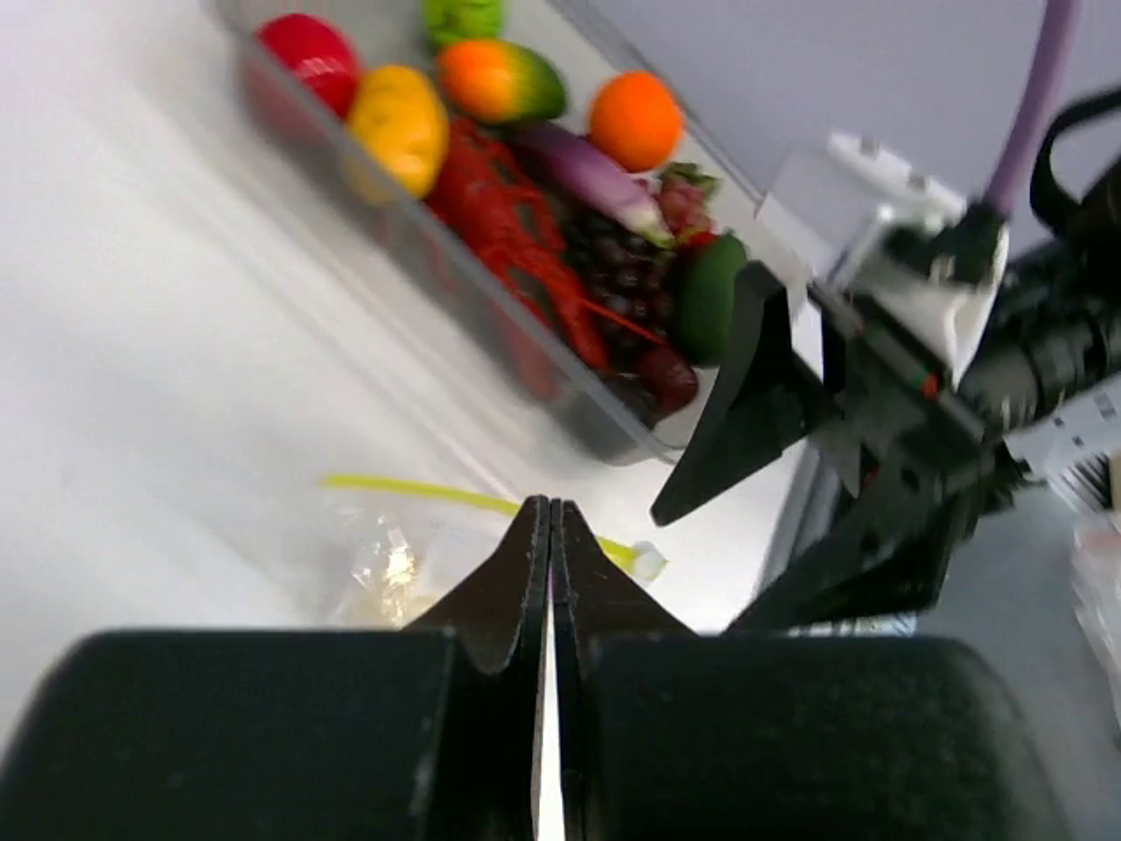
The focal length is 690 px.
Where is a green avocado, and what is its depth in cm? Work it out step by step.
Position in the image: (706, 293)
Edge pixels: (692, 362), (723, 233)
Span in the image = √((723 - 692)² + (362 - 233)²) = 133 px
True span ≈ 9.9 cm
Depth = focal length × true span / span in the image = 690 × 9.9 / 133 = 51.4 cm
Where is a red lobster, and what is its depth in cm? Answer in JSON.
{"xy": [484, 197], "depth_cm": 48.0}
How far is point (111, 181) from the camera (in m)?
0.398
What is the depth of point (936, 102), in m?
0.669
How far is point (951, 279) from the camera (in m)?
0.182
